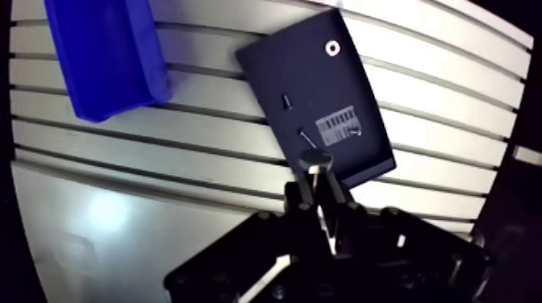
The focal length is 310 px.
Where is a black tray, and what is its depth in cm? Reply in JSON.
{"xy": [275, 72], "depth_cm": 35.0}
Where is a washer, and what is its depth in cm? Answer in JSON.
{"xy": [331, 47], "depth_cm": 33.9}
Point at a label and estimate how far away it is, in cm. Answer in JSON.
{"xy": [339, 126], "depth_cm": 37.2}
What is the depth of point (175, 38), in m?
0.343
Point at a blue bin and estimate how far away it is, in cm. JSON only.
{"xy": [106, 57], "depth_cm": 34.7}
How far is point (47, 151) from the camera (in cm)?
40.2
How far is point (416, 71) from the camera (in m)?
0.354
